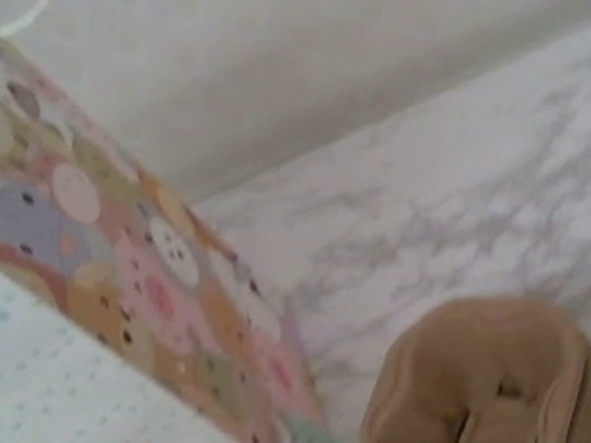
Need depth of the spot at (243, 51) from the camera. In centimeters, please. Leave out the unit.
65.6
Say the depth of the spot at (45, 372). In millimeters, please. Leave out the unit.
305
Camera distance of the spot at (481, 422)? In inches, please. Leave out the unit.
14.7
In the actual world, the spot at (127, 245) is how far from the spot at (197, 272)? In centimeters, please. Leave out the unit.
6.6
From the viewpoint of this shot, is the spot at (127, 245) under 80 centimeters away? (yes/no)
yes
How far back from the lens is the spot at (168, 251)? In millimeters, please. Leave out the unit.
425
